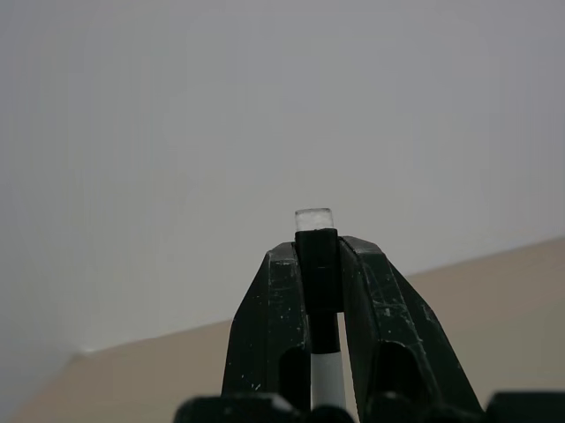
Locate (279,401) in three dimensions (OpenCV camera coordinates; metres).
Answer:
(-0.001, 0.028, 0.051)

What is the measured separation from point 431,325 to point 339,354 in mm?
40

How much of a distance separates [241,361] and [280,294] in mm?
16

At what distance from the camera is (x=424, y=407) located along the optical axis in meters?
0.056

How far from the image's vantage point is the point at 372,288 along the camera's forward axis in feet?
0.229

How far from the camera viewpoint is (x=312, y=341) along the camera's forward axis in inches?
3.74

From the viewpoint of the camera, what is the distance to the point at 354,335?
0.246 feet

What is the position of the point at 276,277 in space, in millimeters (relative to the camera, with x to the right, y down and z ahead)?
(-1, 14, 76)

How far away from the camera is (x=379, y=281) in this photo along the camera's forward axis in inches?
2.82

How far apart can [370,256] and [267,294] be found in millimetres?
26

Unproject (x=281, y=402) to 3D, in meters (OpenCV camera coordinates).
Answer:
(0.000, 0.028, 0.051)

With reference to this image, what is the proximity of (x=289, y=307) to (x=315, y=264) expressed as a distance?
2.8cm

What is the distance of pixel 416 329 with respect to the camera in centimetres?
6.2

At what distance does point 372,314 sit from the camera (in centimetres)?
6.5

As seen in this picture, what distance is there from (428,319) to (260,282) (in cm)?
3.4

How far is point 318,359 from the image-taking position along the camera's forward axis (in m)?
0.095

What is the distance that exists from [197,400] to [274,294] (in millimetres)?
27

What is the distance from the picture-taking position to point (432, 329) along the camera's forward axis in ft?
0.205
